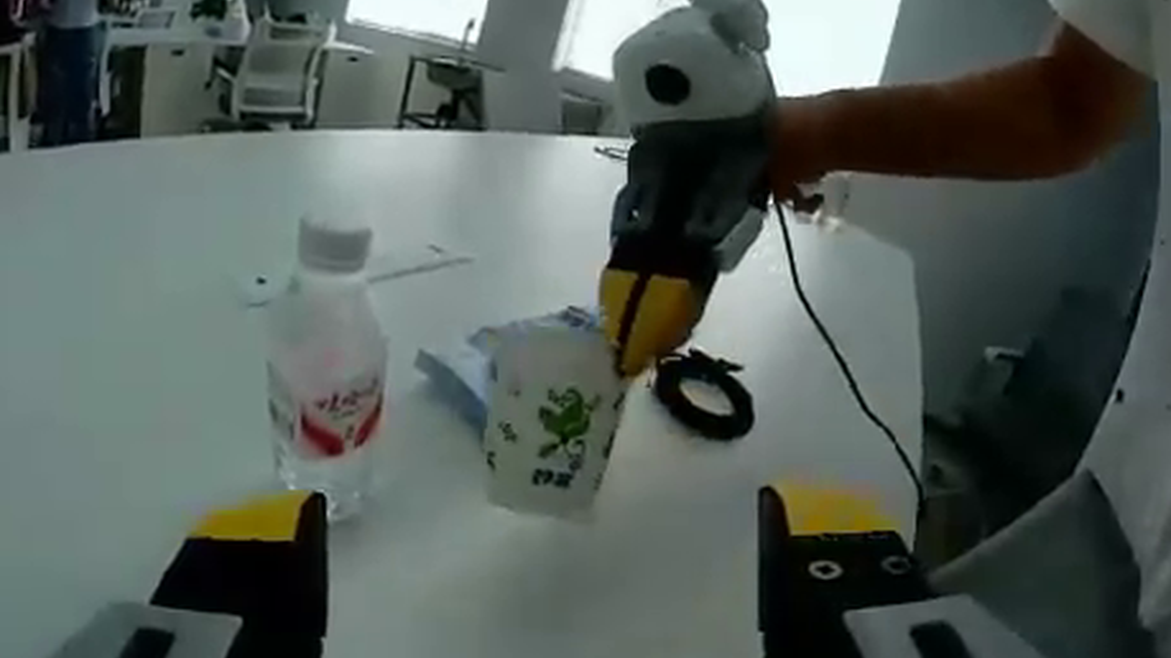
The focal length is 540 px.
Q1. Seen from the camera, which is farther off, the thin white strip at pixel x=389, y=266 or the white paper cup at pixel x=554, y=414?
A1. the thin white strip

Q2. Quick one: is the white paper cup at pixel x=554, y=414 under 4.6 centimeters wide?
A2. no

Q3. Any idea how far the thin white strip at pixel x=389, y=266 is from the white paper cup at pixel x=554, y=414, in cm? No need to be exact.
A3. approx. 39 centimeters

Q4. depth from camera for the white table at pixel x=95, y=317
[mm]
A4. approx. 338 millimeters

